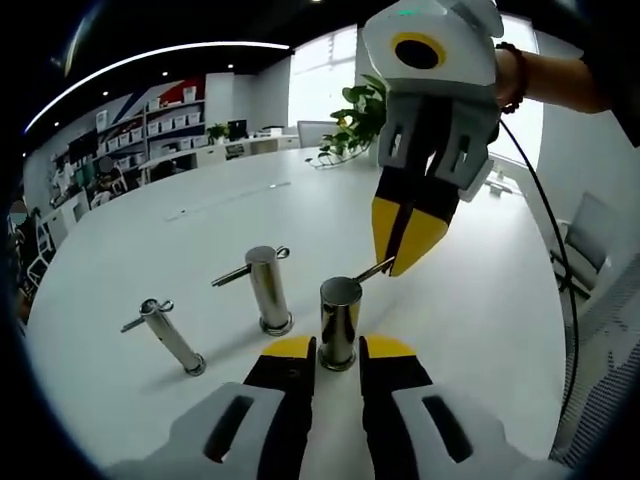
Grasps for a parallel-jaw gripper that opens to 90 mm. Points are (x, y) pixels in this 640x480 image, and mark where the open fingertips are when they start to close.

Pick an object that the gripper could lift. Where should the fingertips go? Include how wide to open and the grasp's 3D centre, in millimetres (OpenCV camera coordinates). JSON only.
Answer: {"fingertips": [[219, 300], [304, 279]], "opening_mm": 61, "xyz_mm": [-47, 31, 133]}

